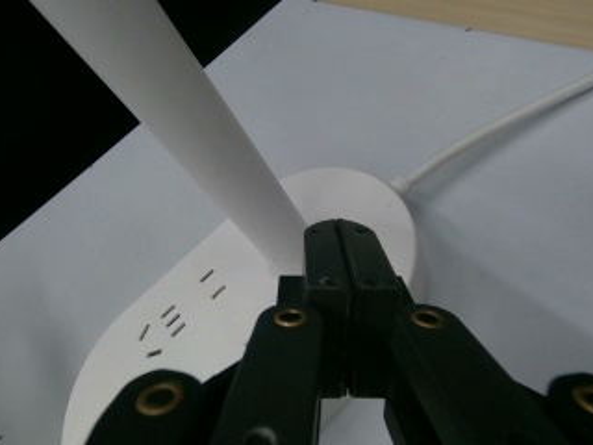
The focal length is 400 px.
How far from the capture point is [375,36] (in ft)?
1.012

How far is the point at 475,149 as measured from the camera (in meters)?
0.211

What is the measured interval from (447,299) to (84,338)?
0.695 ft

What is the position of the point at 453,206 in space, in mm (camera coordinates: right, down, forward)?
(77, -8, 197)

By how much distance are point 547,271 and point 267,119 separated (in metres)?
0.209

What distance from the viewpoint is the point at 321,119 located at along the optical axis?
277 mm

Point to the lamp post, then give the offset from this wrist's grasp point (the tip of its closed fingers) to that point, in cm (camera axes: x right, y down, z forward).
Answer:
(208, 139), offset (-3.3, -2.9, 0.0)

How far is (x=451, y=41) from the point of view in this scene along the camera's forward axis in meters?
0.269

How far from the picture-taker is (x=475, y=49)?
0.839ft

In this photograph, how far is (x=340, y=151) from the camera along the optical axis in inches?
9.94

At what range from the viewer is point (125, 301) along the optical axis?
25.0cm

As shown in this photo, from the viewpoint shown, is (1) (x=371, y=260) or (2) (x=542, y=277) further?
(2) (x=542, y=277)

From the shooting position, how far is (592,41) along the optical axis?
0.225 m

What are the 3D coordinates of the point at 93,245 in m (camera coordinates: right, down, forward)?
(-0.150, 0.017, 0.297)

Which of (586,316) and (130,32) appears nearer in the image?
(130,32)

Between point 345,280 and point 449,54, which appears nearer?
point 345,280

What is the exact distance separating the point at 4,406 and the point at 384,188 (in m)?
0.256

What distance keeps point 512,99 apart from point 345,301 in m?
0.202
